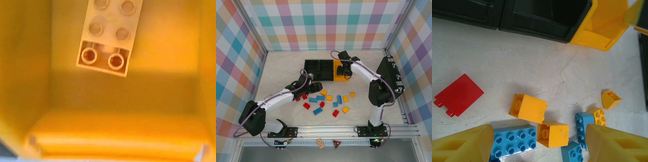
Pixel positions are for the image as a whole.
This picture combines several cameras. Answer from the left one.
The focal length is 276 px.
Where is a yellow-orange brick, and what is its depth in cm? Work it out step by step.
Position in the image: (111, 17)
Endpoints: (86, 13), (137, 23)
Size in the image = sqrt((137 - 86)**2 + (23 - 13)**2) = 52 px
Physical size ~ 3.0 cm
Distance = focal length * physical size / size in the image = 276 * 3.0 / 52 = 15.9 cm
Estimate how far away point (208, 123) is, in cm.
15.6
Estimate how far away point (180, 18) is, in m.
0.18
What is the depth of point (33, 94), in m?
0.16
